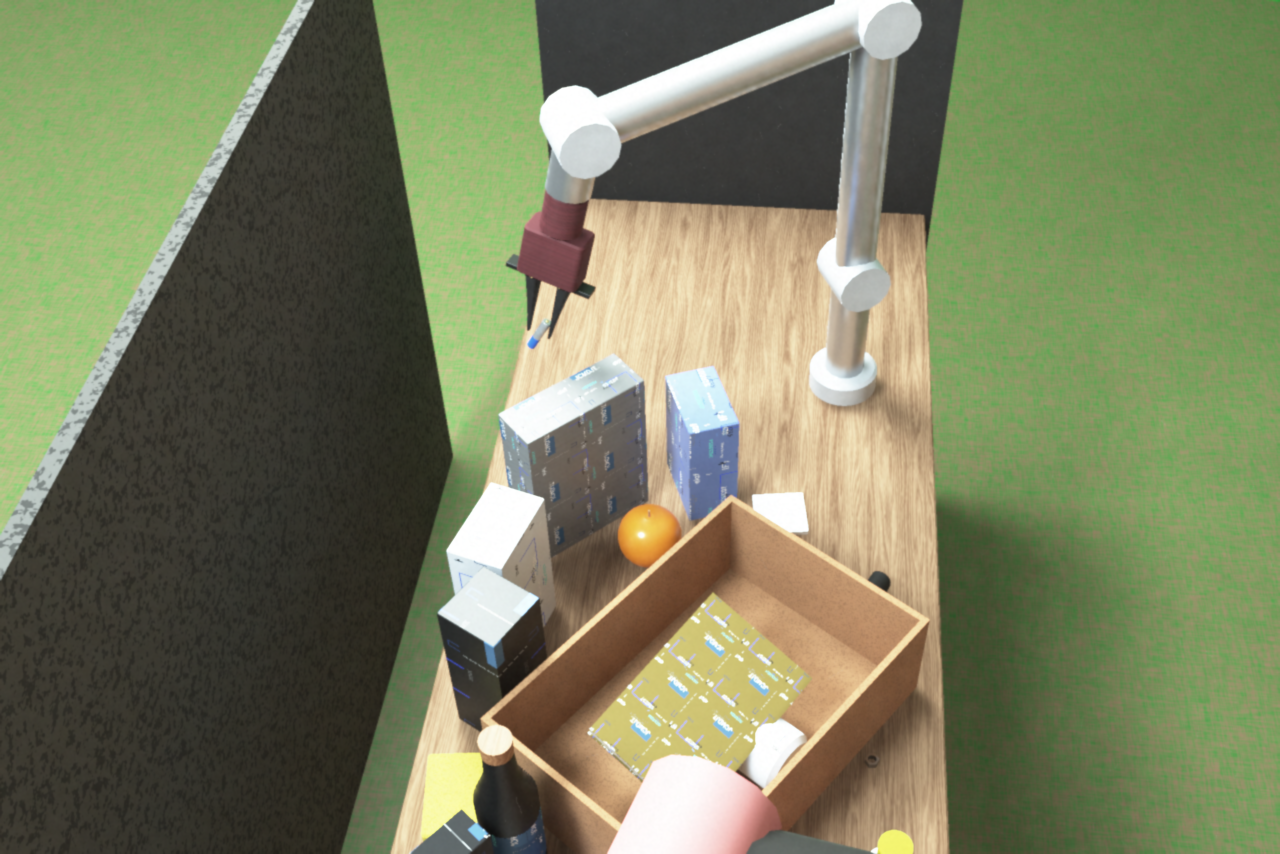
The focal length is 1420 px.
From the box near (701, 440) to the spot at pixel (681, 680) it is one foot.
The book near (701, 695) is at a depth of five feet.
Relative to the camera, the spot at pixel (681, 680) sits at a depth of five feet.
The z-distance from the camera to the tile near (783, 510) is six feet.
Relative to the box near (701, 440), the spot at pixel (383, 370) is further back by two feet.
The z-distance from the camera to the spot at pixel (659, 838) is three feet.
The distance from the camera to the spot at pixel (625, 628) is five feet.
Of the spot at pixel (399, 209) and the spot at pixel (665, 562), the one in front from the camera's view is the spot at pixel (665, 562).
